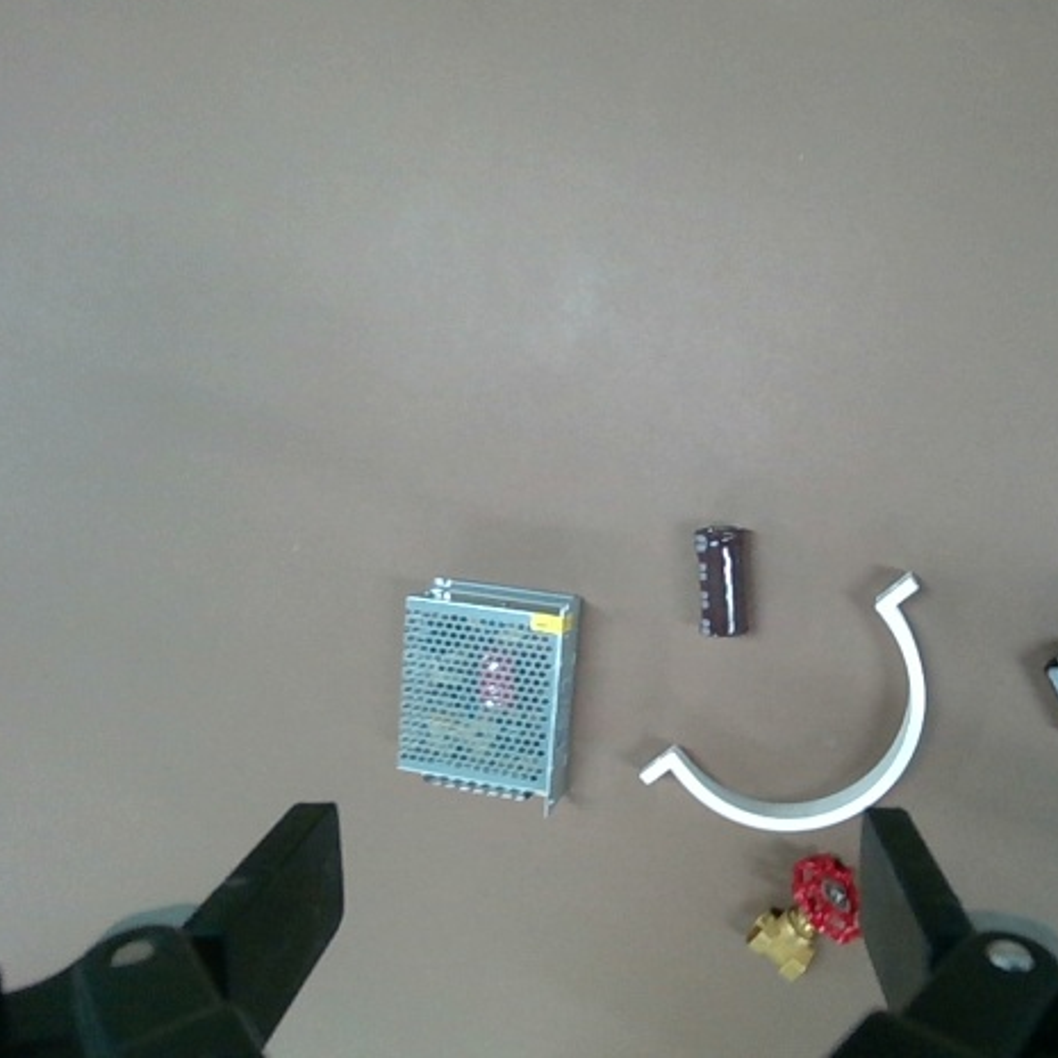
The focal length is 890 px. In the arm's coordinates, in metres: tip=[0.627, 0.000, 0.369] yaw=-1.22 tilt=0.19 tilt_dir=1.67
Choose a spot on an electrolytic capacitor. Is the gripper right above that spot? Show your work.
Electrolytic capacitor: at (720, 583)
Where the gripper would land: (755, 598)
Error right in the image ≈ -0.018 m
Error up in the image ≈ 0.012 m
Image right, in the arm's axes = (cos(yaw), sin(yaw)) = (cos(-1.22), sin(-1.22)) = (0.344, -0.939)
Image up, in the arm's axes = (-sin(yaw), cos(yaw)) = (0.939, 0.344)
Move = error right × image right + error up × image up = -0.018 × (0.344, -0.939) + 0.012 × (0.939, 0.344) = (0.005, 0.021) m
Target = tip + move = (0.627, 0.000) + (0.005, 0.021) = (0.632, 0.021) m
Distance to move = √(0.005² + 0.021²) = 0.022 m
Lined up (within 0.02 m)? 0.022 ≥ 0.02, so no
